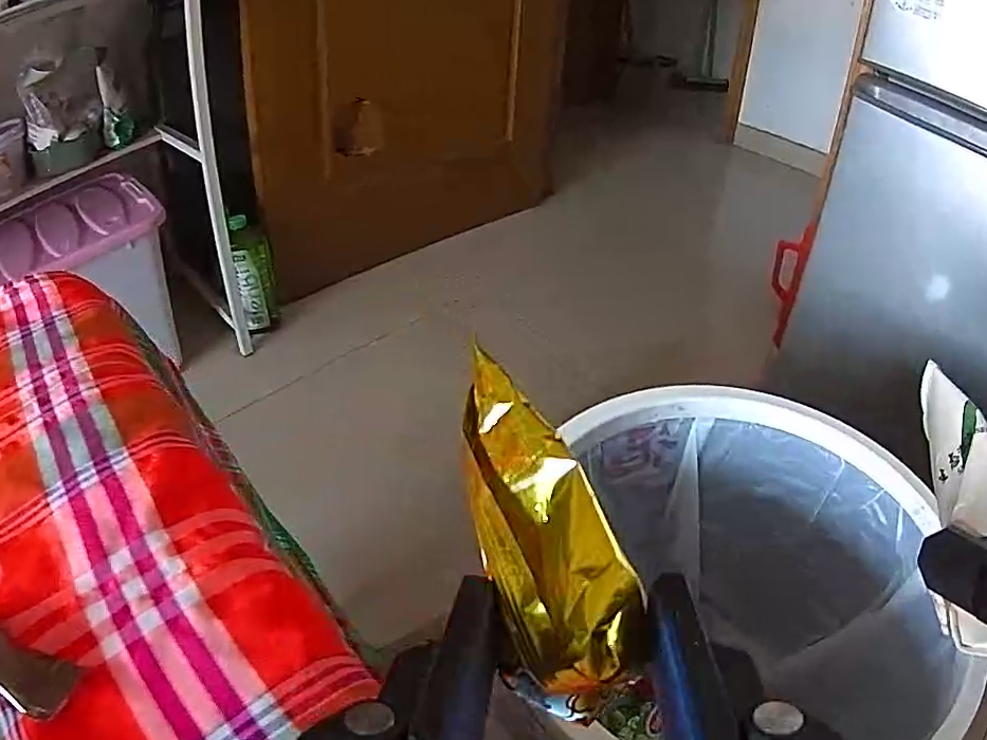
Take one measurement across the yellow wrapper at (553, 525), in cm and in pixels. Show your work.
Physical size ≈ 2.2 cm
Opposite edges: (480, 541), (603, 515)
Size in pixels = √((603 - 480)² + (541 - 515)²) = 126 px
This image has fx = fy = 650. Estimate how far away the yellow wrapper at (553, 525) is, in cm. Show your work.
Depth = focal length · physical size / size in pixels = 650 · 2.2 / 126 = 11.3 cm
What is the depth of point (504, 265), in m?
1.41
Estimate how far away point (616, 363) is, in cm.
118.9
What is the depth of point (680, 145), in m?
2.25
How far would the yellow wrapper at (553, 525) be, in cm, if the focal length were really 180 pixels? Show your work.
Depth = focal length · physical size / size in pixels = 180 · 2.2 / 126 = 3.1 cm
